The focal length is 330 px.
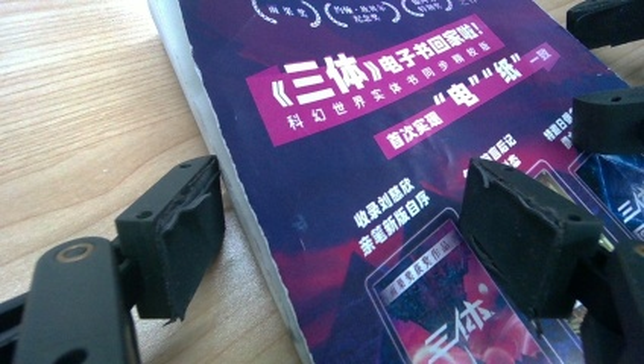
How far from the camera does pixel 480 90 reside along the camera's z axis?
137 mm

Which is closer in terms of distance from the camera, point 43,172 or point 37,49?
point 43,172

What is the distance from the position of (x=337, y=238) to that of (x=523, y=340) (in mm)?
60

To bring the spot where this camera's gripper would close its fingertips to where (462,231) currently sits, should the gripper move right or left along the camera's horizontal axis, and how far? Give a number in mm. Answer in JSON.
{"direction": "right", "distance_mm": 40}

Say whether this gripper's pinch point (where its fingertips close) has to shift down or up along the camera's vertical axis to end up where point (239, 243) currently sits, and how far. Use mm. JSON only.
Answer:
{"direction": "down", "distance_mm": 24}

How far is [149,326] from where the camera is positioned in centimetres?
8.8

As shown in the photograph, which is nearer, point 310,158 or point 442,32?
point 310,158

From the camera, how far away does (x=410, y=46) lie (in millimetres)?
141

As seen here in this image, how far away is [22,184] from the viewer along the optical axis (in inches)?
3.95

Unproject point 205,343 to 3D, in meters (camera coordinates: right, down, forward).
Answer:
(-0.031, 0.044, 0.089)

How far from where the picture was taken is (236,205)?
9.3cm

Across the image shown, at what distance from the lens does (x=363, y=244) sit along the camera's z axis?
0.094m

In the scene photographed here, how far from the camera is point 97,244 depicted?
64 millimetres

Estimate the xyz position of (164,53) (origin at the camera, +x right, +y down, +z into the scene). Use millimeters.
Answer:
(-63, -52, 132)

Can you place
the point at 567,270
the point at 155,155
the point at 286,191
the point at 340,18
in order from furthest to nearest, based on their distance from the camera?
the point at 340,18 → the point at 155,155 → the point at 286,191 → the point at 567,270

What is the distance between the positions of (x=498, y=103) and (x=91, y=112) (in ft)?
0.508

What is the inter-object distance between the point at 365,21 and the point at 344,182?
82 millimetres

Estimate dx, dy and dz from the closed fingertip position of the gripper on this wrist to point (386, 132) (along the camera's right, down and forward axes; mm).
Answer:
(18, -13, 8)

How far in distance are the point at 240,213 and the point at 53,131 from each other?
76mm

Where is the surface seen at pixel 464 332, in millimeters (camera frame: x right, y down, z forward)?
(39, 42, 90)

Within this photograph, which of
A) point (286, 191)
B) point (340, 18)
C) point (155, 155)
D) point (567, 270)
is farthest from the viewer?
point (340, 18)

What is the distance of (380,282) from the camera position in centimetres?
9.0

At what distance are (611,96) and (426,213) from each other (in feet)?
0.264

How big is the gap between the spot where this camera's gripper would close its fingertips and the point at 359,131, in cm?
1.6

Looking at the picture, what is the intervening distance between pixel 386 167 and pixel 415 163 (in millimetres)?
12

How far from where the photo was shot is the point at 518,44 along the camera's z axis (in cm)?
15.6
